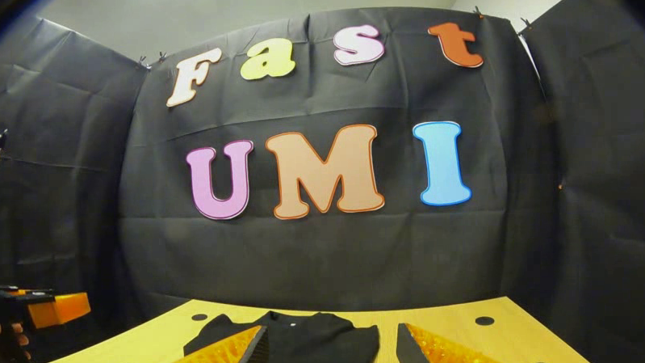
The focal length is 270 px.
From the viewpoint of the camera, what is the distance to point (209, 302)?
0.76 metres

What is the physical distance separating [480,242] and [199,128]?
107.7 centimetres

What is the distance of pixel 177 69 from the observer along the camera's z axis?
103.3 cm

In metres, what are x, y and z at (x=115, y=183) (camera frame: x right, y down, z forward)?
(-0.938, -0.047, 0.941)

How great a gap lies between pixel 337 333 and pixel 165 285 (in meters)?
0.75

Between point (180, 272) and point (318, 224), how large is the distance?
574 mm

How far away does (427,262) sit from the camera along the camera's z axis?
0.72 meters

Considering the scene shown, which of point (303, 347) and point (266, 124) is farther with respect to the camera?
point (266, 124)

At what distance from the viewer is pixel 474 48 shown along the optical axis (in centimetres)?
80.4

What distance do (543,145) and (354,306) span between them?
3.000ft

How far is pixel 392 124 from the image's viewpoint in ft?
2.66

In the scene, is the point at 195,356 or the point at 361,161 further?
the point at 361,161

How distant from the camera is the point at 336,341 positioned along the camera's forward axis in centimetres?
44.7

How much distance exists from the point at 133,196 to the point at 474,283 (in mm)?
1350

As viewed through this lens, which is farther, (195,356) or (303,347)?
(303,347)

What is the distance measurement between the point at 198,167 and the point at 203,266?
40.5cm

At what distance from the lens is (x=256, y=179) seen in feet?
2.82

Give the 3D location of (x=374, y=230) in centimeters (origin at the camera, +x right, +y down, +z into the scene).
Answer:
(15.4, 15.9, 76.6)

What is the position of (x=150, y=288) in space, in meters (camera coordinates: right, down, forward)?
(-0.726, 0.456, 0.849)

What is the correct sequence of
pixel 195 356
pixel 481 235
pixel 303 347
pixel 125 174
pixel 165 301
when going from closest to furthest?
1. pixel 195 356
2. pixel 303 347
3. pixel 481 235
4. pixel 165 301
5. pixel 125 174

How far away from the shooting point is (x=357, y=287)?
0.74 m

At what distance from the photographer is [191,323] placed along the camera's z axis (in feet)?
1.88

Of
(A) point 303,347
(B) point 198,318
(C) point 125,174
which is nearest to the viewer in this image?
(A) point 303,347
